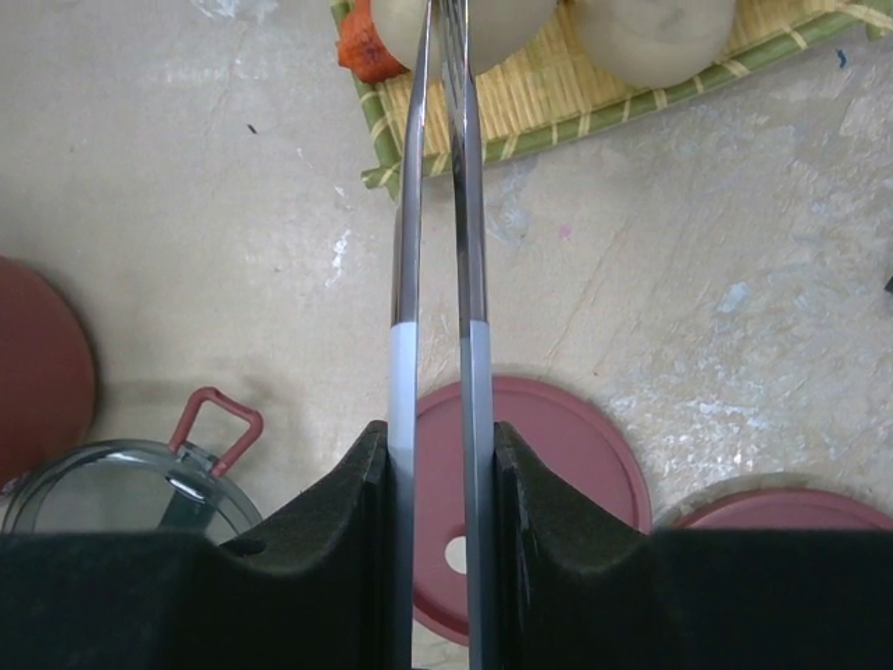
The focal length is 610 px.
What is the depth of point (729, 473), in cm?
29.0
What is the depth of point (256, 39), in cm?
29.4
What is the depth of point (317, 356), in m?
0.316
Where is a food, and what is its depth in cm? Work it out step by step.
Pixel: (650, 41)
Endpoints: (581, 43), (724, 43)
Size in pixels = 724 - 581 = 143 px
Actual size ~ 5.3 cm
Distance from the camera = focal length * actual size / size in pixels = 610 * 5.3 / 143 = 22.6 cm
